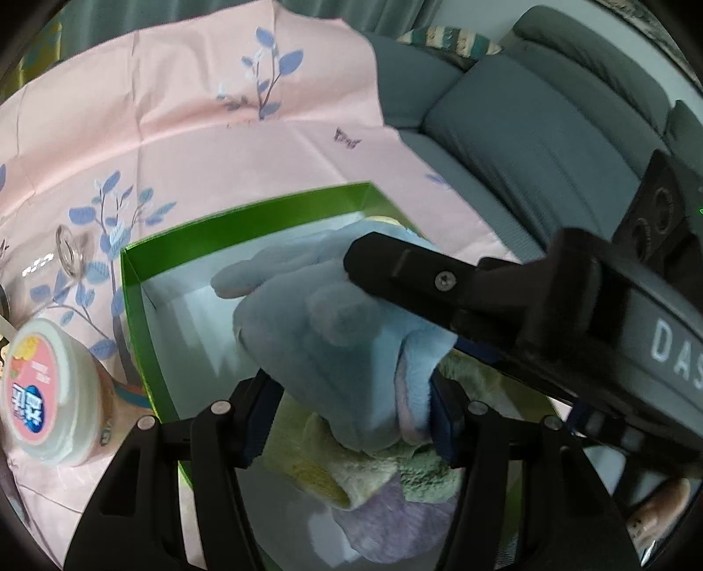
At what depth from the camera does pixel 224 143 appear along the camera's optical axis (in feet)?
1.002

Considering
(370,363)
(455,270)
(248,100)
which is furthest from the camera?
(248,100)

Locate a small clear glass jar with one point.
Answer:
(66, 251)

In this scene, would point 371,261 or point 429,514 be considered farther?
point 429,514

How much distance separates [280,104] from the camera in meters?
0.375

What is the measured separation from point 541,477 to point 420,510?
10.7cm

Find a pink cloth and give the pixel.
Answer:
[185,114]

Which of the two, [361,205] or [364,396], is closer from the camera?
[364,396]

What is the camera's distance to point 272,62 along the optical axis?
0.307 meters

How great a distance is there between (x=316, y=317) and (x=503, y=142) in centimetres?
59.8

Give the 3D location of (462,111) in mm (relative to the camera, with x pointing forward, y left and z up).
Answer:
(496, -258, 413)

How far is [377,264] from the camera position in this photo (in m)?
0.075

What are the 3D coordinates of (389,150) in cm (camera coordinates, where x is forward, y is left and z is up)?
(43.7, -6.5, 24.6)

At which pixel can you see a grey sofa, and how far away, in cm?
[527,114], 41.7 cm

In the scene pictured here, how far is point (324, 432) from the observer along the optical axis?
11.6cm

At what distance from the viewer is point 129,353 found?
0.146 m

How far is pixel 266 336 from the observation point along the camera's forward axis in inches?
3.27

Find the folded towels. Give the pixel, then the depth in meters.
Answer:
(378, 479), 0.107 meters

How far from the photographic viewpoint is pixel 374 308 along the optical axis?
7.7 centimetres

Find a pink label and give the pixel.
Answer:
(40, 395)

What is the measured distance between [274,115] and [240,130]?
0.090 m

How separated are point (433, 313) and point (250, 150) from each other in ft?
1.142

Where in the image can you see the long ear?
(259, 277)
